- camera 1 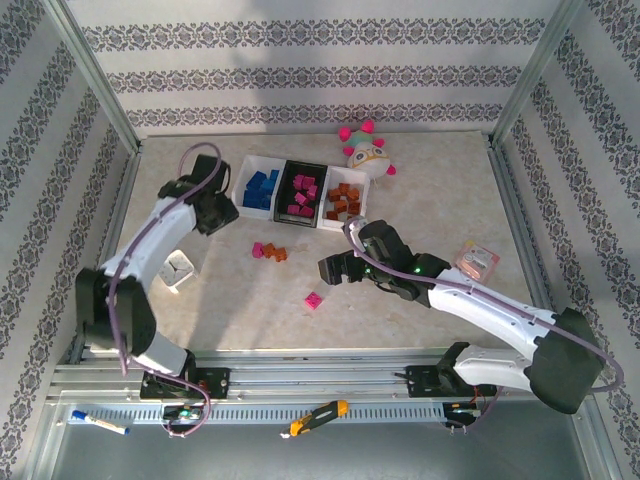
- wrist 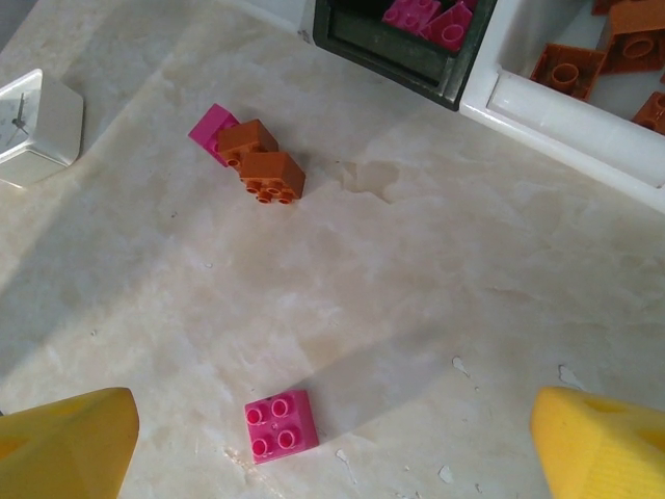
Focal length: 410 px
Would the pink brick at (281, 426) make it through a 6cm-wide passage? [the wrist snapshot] yes
